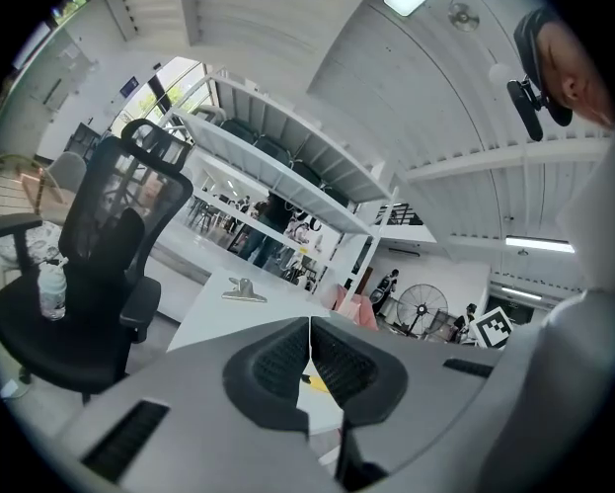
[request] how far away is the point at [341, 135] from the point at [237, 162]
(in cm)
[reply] 145 centimetres.
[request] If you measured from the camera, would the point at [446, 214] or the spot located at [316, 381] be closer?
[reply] The spot located at [316, 381].
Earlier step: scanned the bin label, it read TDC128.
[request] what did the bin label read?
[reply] TDC128
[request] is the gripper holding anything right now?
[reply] Doesn't look like it
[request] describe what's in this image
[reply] A fisheye wrist view of a gripper over a white table in a workshop-like room, with a black mesh office chair holding a bottle on the left, a metal rack behind, a large fan in the background and part of a person's face at upper right.
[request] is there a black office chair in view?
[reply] Yes, on the left
